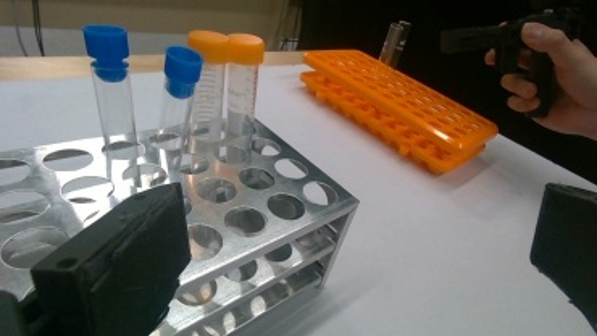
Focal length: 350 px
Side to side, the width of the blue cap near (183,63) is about 1.5cm.
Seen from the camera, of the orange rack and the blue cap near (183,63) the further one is the orange rack.
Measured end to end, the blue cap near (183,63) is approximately 2.2cm.
